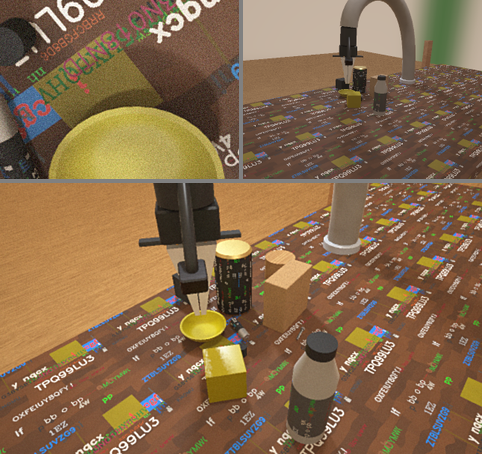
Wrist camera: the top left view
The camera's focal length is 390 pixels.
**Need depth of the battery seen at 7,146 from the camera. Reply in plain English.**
The battery seen at 7,146 lies at roughly 7.2 in from the camera.

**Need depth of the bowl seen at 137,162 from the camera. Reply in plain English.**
The bowl seen at 137,162 lies at roughly 7.6 in from the camera.

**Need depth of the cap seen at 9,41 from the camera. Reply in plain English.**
The cap seen at 9,41 lies at roughly 6.2 in from the camera.

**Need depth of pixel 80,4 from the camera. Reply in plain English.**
Pixel 80,4 lies at roughly 6.6 in from the camera.

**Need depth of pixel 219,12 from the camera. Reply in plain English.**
Pixel 219,12 lies at roughly 6.5 in from the camera.

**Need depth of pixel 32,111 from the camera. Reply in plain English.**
Pixel 32,111 lies at roughly 7.5 in from the camera.

